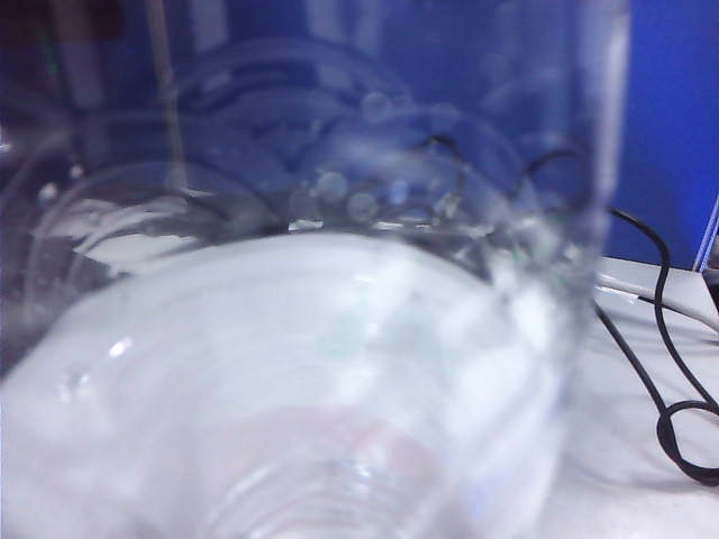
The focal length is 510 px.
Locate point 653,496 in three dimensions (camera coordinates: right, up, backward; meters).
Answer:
(0.122, -0.097, -0.219)

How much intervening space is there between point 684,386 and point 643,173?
153mm

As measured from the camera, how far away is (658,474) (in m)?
0.230

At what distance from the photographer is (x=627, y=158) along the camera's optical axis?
13.86 inches

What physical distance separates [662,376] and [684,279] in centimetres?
10.5

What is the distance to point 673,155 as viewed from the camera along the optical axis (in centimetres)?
33.7

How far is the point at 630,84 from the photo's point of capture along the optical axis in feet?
1.097

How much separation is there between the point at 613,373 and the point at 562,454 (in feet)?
0.242

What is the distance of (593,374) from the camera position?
28.1cm

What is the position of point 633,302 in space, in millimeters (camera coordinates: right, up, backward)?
(171, -21, -332)

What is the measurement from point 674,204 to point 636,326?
97 mm

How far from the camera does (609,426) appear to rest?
25.2cm

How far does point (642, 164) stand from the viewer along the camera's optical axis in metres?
0.349

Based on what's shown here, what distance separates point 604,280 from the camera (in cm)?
35.0

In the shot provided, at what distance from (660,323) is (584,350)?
0.044m

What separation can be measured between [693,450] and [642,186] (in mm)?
187

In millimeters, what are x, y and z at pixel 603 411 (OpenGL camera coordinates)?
(119, -71, -260)

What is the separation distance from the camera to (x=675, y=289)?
1.109 ft
